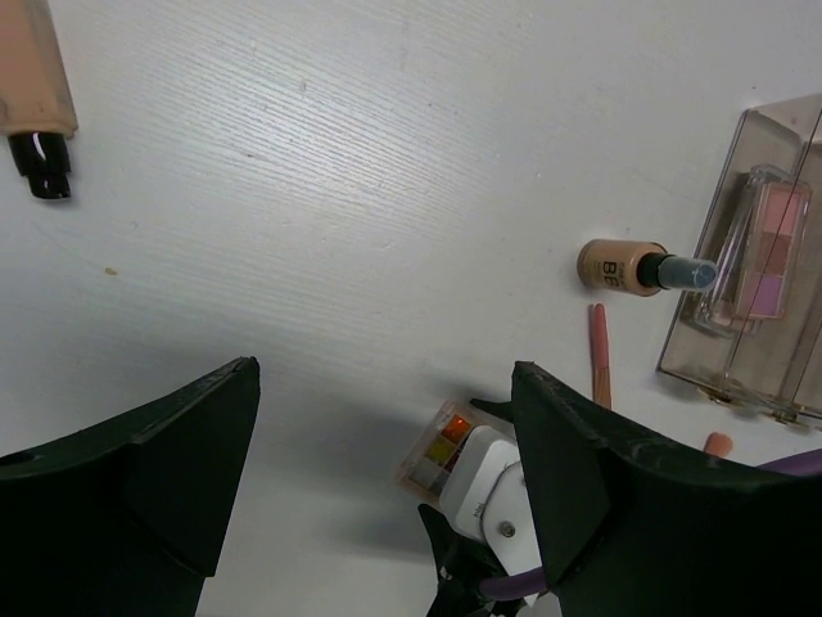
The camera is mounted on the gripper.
To stretch a string straight from the camera to one object, which needs the shorter string, the dark cap at (41,153) or the palette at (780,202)?
the dark cap

If the palette got shoved away from the dark cap at (41,153), would it move to the right from the camera's view?
yes

Would a small rightward shift of the gripper, as seen by the wrist camera, take it away from or toward the palette?
toward

